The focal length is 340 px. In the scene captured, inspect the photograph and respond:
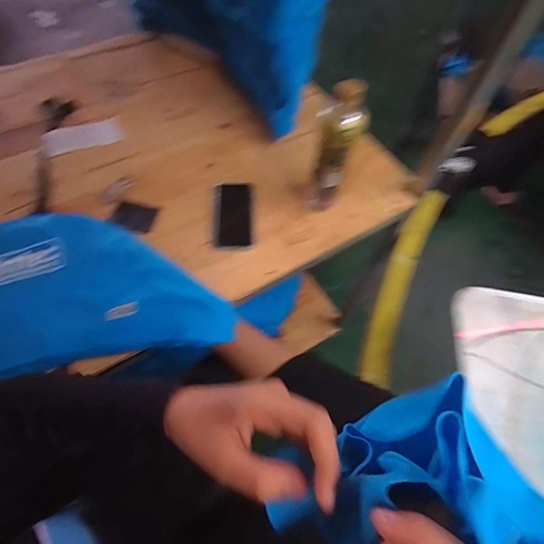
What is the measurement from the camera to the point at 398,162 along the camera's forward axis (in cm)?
71.2

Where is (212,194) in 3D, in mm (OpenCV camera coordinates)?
(-109, -142, 630)

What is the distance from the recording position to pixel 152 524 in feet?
1.497

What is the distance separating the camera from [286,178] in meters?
0.664

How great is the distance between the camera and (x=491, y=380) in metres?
0.458

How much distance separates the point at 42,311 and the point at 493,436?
0.623 m

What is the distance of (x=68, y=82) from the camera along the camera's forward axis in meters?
0.878

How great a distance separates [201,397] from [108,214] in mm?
476

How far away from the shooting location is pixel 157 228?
58.8cm

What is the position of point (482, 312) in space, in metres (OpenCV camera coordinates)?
(0.313, 0.060, 0.509)

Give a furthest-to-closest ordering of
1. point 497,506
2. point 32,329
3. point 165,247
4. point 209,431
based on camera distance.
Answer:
point 165,247 → point 32,329 → point 209,431 → point 497,506

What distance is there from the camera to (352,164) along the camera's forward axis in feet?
2.264

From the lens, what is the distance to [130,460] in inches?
18.04

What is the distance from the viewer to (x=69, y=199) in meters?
0.610

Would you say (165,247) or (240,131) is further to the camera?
(240,131)

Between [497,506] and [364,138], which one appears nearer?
[497,506]

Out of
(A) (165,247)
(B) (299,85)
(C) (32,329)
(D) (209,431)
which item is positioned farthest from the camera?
(B) (299,85)

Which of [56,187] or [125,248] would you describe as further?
[56,187]

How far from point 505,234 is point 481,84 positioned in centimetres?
153.3

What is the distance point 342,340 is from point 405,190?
2.328 feet

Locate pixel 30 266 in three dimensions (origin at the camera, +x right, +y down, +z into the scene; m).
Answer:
(-0.346, -0.008, 0.491)

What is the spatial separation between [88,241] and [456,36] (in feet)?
4.829

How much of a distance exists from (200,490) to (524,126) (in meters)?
1.795
